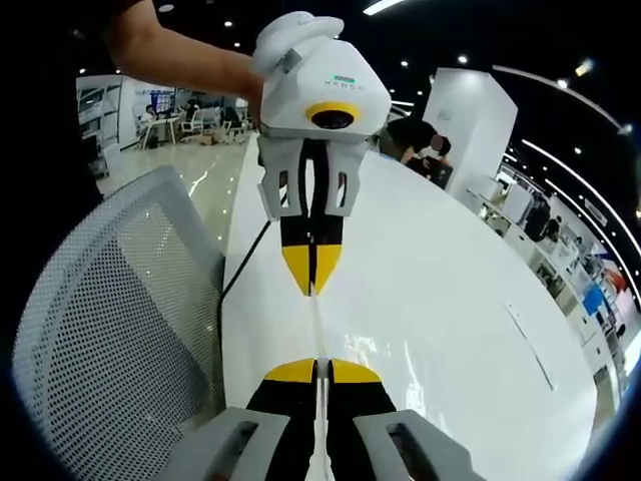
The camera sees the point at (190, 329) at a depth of 0.190 metres.
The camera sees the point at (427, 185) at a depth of 1.120 metres.
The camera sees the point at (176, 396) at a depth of 0.127 metres.
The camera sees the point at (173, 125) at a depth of 3.260 metres.
